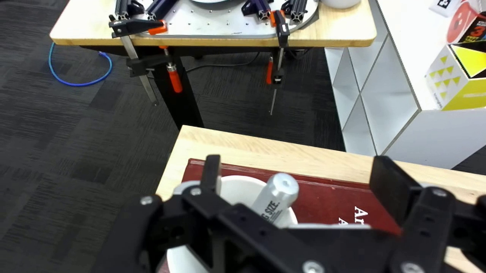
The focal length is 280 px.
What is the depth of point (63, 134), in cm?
144.5
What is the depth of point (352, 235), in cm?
9.2
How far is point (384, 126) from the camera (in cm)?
93.8
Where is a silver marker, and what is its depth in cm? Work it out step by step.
Location: (275, 199)
Endpoints: (264, 187), (290, 205)
Span in the image = sqrt((290 - 264)^2 + (205 - 187)^2) = 32 px
Real span: about 2.0 cm
Depth = focal length * real span / span in the image = 280 * 2.0 / 32 = 17.5 cm
